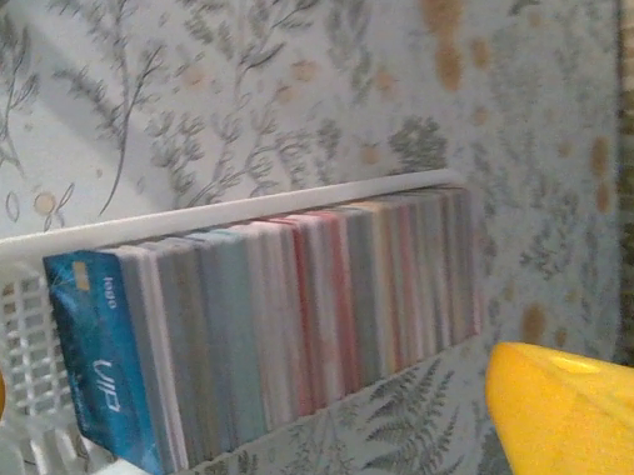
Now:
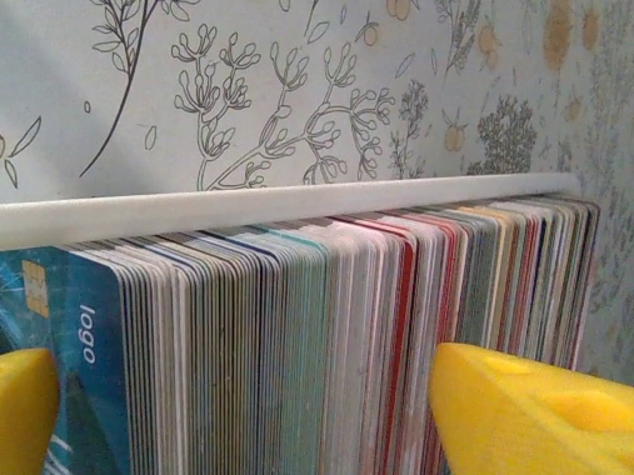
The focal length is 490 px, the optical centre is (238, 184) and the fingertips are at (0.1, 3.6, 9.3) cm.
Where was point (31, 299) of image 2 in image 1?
[79, 282]
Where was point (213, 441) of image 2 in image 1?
[185, 346]
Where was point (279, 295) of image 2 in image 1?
[212, 263]
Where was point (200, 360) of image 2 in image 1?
[170, 300]
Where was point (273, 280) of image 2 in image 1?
[206, 254]
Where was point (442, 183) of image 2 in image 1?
[335, 188]
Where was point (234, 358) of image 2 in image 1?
[190, 299]
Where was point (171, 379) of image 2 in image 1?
[155, 309]
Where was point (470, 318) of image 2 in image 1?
[360, 274]
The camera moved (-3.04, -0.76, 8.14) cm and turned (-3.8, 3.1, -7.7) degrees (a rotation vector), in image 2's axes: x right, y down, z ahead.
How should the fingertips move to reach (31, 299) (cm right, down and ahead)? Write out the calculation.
In image 1: (79, 282)
Lens distortion: small
With the camera's turn undone = (79, 282) rotated by (3.8, -3.1, 7.7) degrees = (41, 226)
Parallax in y = 226 − 299 = -73 px
Pixels from centre = 226 − 184 = 42 px
Depth = (focal length × move down − pixels from centre × move ahead) ÷ parallax = (490 × (-0.76) − 42 × 8.14) ÷ (-73) = (-372.4 − 341.88) ÷ (-73) = -714.28 ÷ (-73) = 9.8 cm
Right of the camera = (x − centre x) × depth ÷ focal length = (31 − 238) × 9.8 ÷ 490 = -4.1 cm
Down from the camera = (y − centre y) × depth ÷ focal length = (299 − 184) × 9.8 ÷ 490 = 2.3 cm
Offset = (right, down, depth) − fingertips = (-4.1, 2.3, 9.8) − (0.1, 3.6, 9.3) = (-4.2, -1.3, 0.5) cm
Between the fingers? maybe
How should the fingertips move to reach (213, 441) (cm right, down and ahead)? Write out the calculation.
In image 1: (185, 346)
Lens distortion: small
With the camera's turn undone = (185, 346) rotated by (3.8, -3.1, 7.7) degrees = (140, 302)
Parallax in y = 302 − 441 = -139 px
Pixels from centre = 302 − 184 = 118 px
Depth = (focal length × move down − pixels from centre × move ahead) ÷ parallax = (490 × (-0.76) − 118 × 8.14) ÷ (-139) = (-372.4 − 960.52) ÷ (-139) = -1332.92 ÷ (-139) = 9.6 cm
Right of the camera = (x − centre x) × depth ÷ focal length = (213 − 238) × 9.6 ÷ 490 = -0.5 cm
Down from the camera = (y − centre y) × depth ÷ focal length = (441 − 184) × 9.6 ÷ 490 = 5.0 cm
Offset = (right, down, depth) − fingertips = (-0.5, 5.0, 9.6) − (0.1, 3.6, 9.3) = (-0.6, 1.4, 0.3) cm
Between the fingers? maybe
